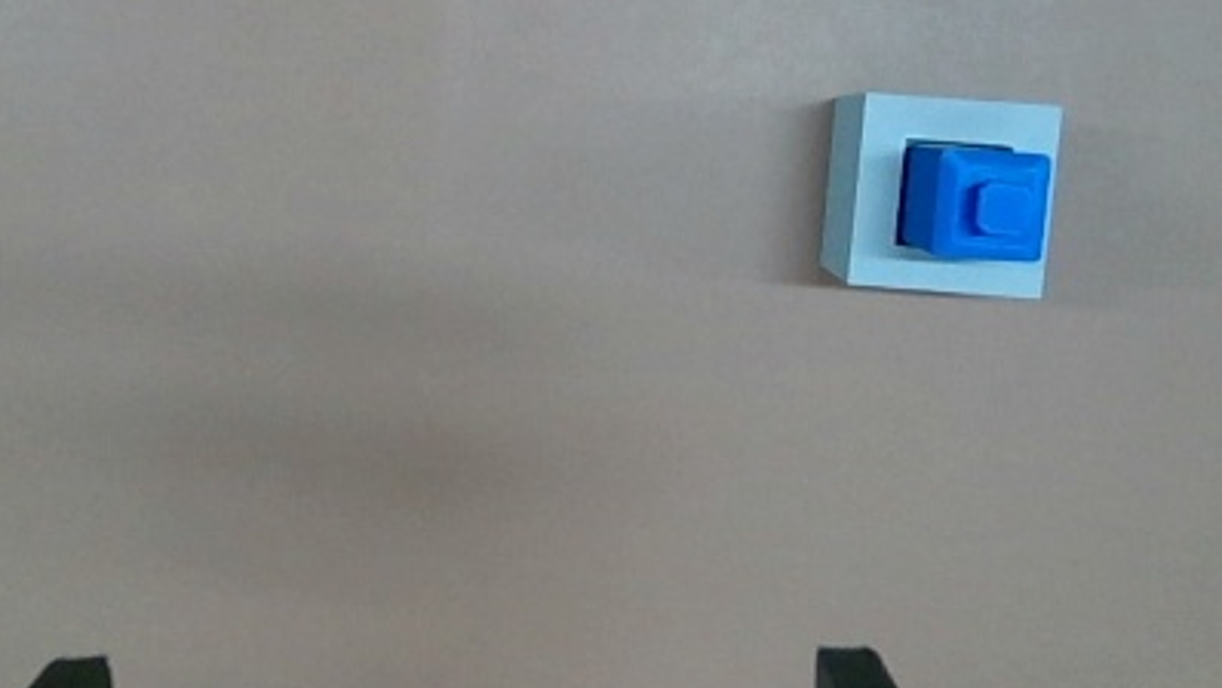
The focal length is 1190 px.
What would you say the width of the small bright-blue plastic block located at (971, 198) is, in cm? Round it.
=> 6
